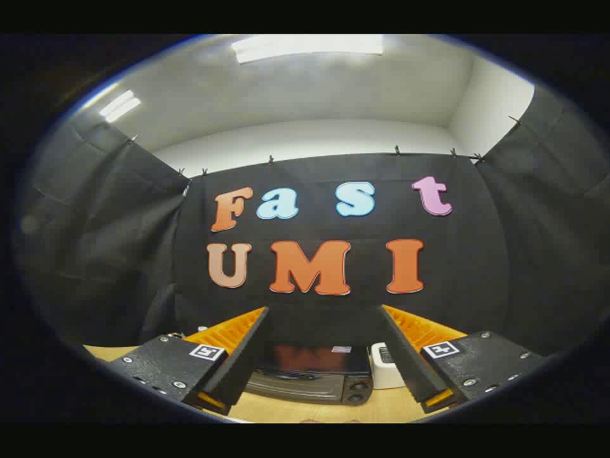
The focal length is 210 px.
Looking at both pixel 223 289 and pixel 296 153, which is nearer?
pixel 223 289

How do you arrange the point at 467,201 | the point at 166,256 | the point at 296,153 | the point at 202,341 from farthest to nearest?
the point at 296,153, the point at 166,256, the point at 467,201, the point at 202,341

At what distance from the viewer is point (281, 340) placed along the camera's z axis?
85.0 centimetres

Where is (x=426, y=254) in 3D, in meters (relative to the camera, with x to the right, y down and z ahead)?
(0.535, 0.128, 0.806)

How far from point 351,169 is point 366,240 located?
1.440 ft

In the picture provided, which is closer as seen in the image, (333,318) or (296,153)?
(333,318)

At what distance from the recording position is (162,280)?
990 millimetres

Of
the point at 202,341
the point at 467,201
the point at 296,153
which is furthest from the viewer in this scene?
the point at 296,153

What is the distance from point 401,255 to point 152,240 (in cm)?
132.9

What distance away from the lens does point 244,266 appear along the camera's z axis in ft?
3.30

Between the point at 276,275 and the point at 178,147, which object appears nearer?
the point at 276,275

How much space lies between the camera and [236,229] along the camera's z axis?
108.6 centimetres

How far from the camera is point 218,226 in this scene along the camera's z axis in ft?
3.68

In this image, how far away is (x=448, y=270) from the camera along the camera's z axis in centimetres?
75.3

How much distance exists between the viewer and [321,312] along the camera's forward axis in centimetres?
85.0

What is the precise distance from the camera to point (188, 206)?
1.22 m

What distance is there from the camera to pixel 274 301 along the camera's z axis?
3.003ft

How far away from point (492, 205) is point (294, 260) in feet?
3.49

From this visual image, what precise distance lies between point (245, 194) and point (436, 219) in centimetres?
102.3

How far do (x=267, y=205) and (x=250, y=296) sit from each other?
1.788ft

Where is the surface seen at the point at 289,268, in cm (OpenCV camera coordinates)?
(-7.4, 21.0, 94.4)

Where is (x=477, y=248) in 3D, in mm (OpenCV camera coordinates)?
(798, 95, 719)

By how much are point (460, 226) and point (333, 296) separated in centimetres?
71.2
